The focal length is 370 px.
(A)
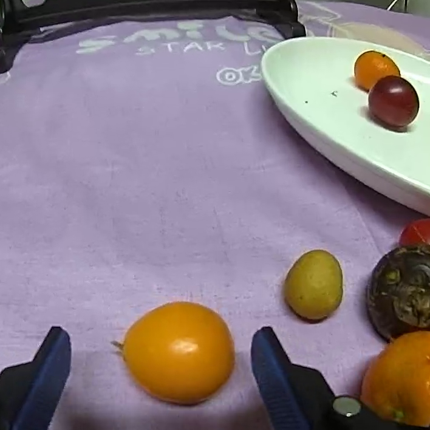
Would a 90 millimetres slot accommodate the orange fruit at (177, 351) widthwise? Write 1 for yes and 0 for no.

1

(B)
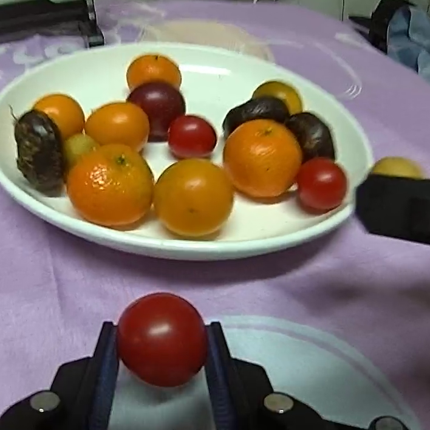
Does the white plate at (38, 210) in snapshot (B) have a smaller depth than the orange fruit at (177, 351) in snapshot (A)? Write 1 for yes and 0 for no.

0

